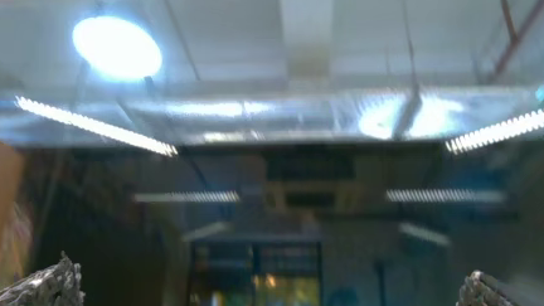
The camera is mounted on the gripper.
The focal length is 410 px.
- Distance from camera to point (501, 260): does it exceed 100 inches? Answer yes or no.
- Yes
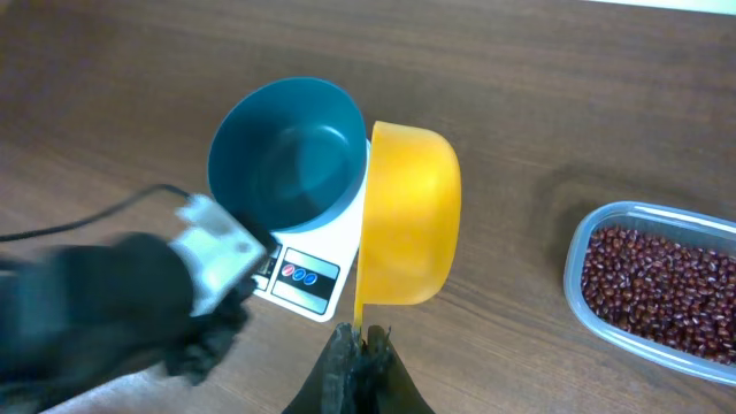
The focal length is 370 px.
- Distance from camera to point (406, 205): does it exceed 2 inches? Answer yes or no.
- Yes
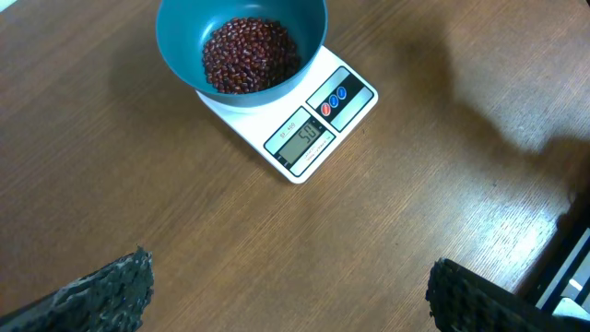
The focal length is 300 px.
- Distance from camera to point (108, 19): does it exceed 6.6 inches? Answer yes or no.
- Yes
